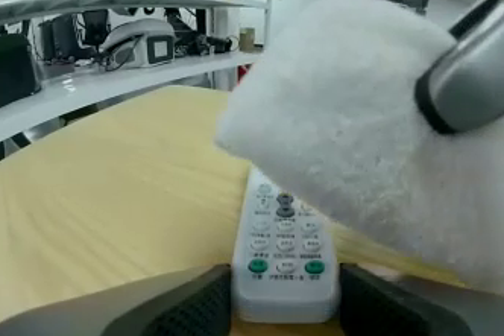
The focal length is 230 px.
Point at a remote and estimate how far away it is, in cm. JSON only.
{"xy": [284, 260], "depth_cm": 9.4}
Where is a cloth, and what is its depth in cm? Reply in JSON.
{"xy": [325, 114], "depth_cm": 6.8}
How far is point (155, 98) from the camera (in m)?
0.348
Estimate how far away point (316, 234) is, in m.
0.102
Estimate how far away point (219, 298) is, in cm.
7.8
